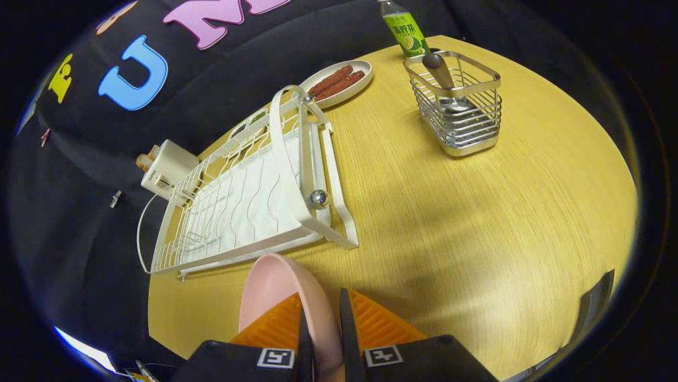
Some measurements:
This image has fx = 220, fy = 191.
the spoon at (443, 76) camera depth (centimetres)	15.4
3D dist the white dish rack at (240, 202) to the wooden table at (459, 222) (centimetres)	33.5
3D distance between the spoon at (443, 76) and point (404, 159) (centimetres)	12.9
the white dish rack at (240, 202) depth (from camera) (centimetres)	35.3
